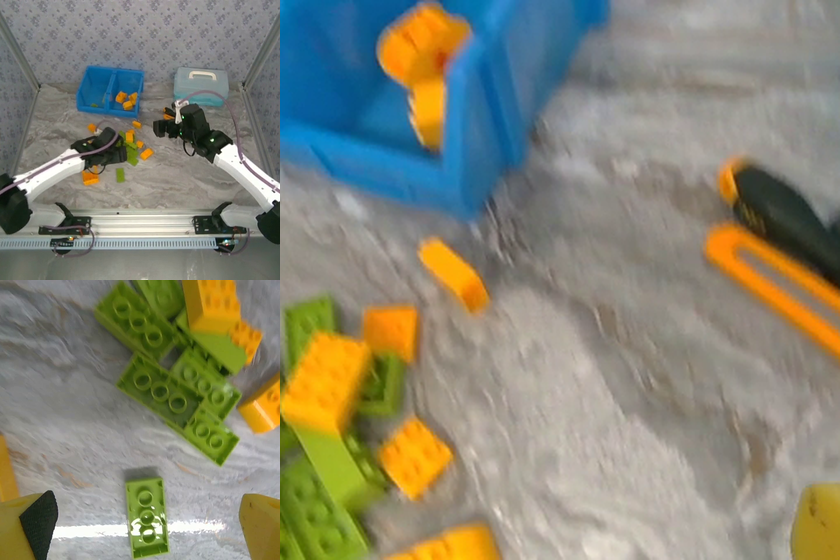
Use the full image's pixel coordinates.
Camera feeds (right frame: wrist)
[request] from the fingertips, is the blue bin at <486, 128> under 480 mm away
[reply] Yep
